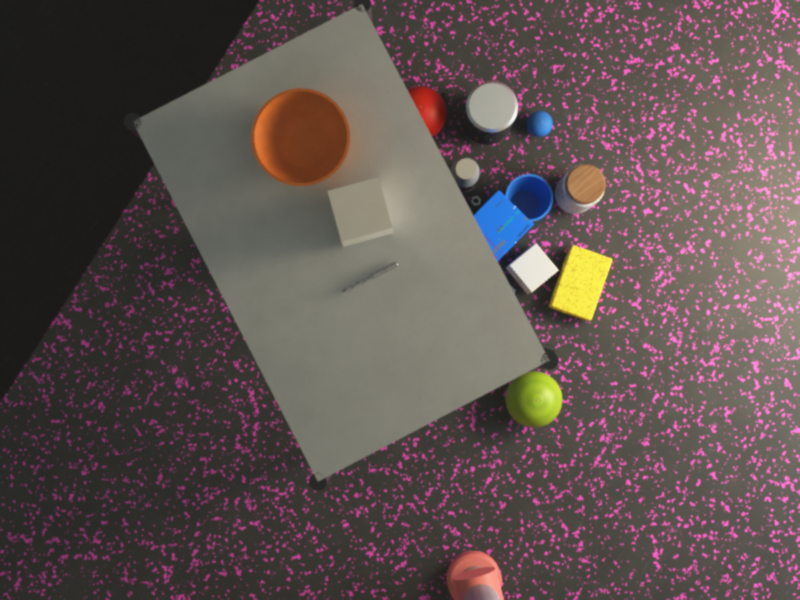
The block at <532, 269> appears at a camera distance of 1.75 m.
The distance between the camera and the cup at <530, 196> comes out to 1.81 m.
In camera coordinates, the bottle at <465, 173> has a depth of 1.72 m.
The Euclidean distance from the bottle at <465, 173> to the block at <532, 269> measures 0.17 m.
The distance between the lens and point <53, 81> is 2.76 m.
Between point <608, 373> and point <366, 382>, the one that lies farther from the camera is point <608, 373>.
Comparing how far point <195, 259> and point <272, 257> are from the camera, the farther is point <195, 259>.
